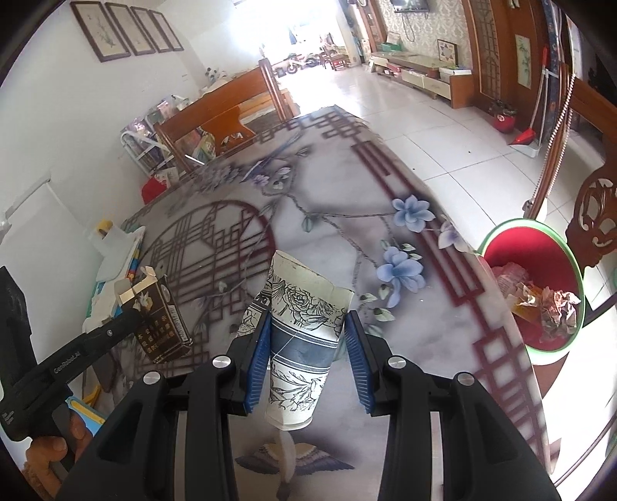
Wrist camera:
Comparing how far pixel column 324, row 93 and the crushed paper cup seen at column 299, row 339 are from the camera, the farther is pixel column 324, row 93.
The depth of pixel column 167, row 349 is 173 millimeters.
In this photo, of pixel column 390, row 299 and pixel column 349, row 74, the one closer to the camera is pixel column 390, row 299.
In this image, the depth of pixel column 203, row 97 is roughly 540 millimeters.
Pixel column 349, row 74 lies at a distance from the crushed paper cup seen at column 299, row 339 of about 4431 millimeters.
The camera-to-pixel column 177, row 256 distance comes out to 426 millimeters.
